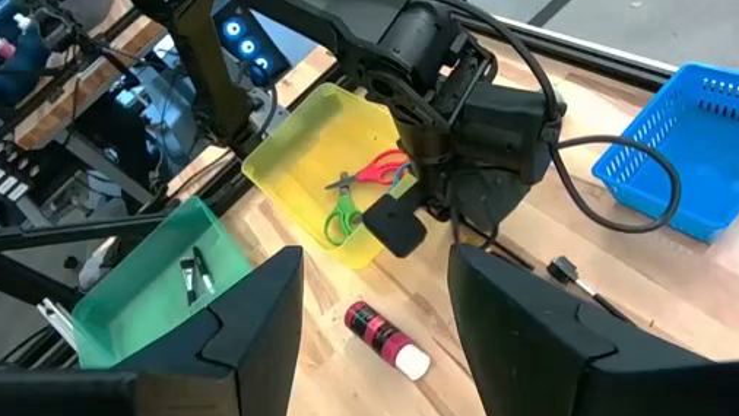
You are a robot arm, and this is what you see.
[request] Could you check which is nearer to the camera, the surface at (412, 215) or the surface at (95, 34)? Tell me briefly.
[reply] I'd say the surface at (412, 215).
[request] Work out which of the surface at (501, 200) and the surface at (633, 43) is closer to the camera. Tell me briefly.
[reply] The surface at (501, 200) is closest.
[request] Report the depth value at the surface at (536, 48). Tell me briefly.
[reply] About 0.644m.
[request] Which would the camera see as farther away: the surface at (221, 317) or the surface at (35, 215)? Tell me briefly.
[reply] The surface at (35, 215), by depth.
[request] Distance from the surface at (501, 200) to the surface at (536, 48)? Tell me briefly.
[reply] Looks like 0.312m.
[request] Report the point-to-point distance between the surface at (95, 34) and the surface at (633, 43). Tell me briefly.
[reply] It's about 1.804m.
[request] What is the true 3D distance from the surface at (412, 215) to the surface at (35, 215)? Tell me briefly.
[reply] 1.727m or so.
